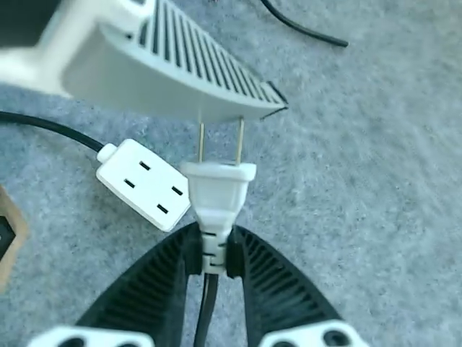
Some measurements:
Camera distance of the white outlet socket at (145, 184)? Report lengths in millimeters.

170

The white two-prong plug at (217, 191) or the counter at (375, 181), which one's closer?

white two-prong plug

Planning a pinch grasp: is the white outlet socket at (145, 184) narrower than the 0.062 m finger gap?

Yes.

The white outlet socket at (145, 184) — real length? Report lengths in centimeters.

6

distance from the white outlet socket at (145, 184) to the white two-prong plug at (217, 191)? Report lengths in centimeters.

7

